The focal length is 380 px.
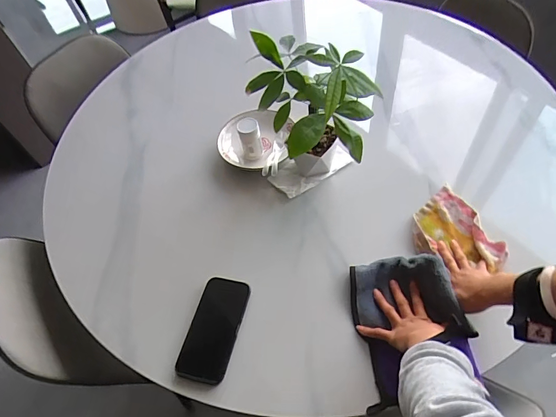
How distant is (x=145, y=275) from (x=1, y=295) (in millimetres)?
244

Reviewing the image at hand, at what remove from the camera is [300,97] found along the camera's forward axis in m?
0.642

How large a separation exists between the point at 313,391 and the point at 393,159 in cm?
175.1

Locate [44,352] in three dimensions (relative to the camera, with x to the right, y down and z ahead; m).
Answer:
(-0.398, 0.247, 0.685)

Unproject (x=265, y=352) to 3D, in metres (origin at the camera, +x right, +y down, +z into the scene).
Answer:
(-0.019, 0.234, 0.624)

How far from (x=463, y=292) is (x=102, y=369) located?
2.185 ft

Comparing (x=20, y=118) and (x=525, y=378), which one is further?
(x=20, y=118)

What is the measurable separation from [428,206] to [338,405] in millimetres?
396

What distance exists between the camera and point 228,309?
1.393 meters

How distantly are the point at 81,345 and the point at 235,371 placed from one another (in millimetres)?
342

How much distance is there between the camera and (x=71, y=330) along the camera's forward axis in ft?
2.519

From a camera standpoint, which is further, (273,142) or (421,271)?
(273,142)

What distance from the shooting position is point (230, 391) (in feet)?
1.911

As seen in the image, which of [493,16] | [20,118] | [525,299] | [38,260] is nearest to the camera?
[525,299]

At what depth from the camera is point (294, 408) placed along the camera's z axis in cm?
56.6

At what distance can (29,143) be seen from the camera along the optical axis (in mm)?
1783

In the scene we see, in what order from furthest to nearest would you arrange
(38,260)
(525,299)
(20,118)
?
(20,118)
(38,260)
(525,299)

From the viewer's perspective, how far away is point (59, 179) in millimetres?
916

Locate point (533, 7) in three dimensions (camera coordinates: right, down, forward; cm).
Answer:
(83.0, -65.4, 118.5)

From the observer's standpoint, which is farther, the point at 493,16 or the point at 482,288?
the point at 493,16

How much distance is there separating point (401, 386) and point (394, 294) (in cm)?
25.4

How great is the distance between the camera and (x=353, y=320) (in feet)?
2.063

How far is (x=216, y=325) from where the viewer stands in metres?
1.388
